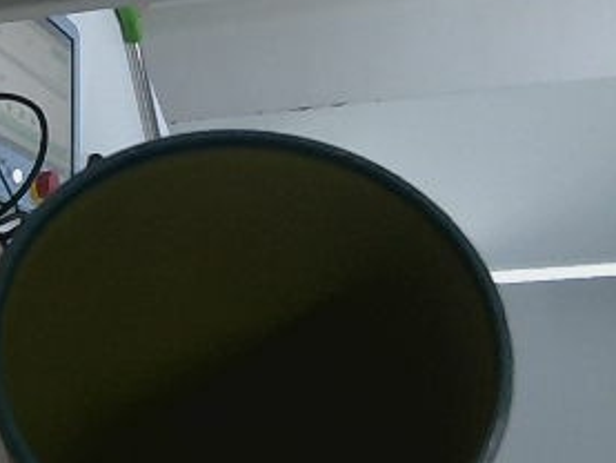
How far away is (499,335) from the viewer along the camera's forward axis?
145 millimetres

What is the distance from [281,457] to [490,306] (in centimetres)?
6.8

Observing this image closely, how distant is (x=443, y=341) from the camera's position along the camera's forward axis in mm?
162

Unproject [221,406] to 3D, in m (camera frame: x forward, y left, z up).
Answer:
(0.199, 0.017, -0.033)

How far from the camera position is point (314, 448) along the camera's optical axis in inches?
7.70

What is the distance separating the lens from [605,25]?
2487 millimetres

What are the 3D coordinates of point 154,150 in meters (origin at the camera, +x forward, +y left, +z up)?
(0.156, 0.023, 0.012)

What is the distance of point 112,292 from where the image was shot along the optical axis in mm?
170

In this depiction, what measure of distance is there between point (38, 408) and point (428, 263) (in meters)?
0.066

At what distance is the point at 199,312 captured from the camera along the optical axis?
0.183 meters

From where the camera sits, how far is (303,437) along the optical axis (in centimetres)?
19.6

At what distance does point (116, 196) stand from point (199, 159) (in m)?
0.014

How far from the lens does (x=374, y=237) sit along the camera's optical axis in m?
0.165

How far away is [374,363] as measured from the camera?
7.02 inches

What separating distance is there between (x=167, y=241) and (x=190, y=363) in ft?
0.103

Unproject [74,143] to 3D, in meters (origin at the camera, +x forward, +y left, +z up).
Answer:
(1.103, 0.253, 0.095)
